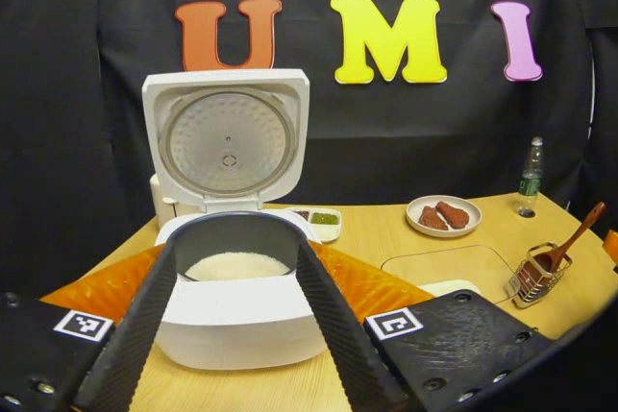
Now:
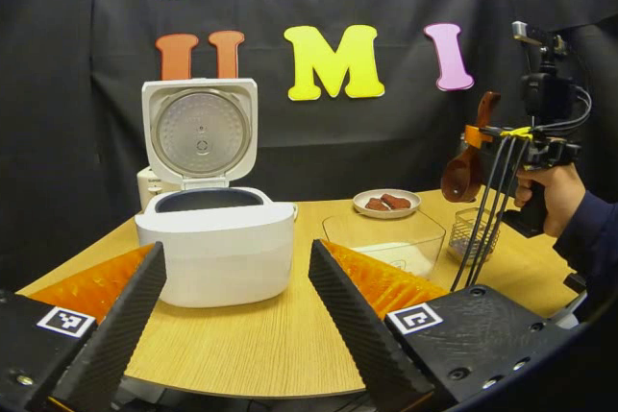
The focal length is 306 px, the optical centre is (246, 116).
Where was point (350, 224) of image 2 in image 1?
[400, 241]
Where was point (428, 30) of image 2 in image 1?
[495, 8]
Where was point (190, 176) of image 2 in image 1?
[213, 196]
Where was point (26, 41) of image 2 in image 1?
[20, 21]
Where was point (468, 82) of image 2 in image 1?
[537, 72]
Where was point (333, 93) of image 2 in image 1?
[389, 76]
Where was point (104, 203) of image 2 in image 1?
[118, 202]
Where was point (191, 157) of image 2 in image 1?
[215, 173]
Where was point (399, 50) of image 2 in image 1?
[464, 28]
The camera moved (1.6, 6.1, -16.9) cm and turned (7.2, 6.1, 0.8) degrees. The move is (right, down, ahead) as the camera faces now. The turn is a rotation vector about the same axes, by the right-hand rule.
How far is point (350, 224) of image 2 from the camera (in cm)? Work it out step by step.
Match in image 1: (400, 241)
Lens distortion: too large to triangulate
Depth by eye ≈ 66.7 cm
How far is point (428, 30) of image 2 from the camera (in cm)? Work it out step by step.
Match in image 1: (495, 8)
Lens distortion: too large to triangulate
Depth by eye ≈ 92.9 cm
